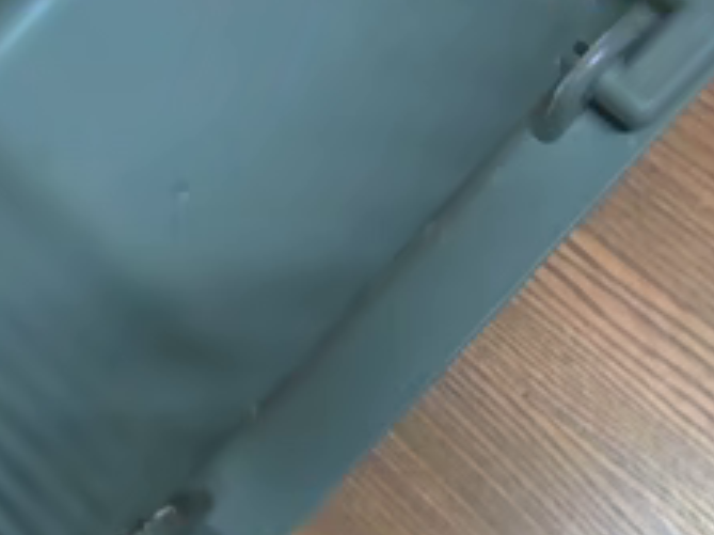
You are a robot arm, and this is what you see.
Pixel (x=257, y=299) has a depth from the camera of 17 inches.
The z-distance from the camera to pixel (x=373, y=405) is 6 inches.
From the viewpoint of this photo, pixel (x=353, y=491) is 16 inches away.
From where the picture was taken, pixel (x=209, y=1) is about 18 inches away.
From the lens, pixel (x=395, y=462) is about 16 inches away.
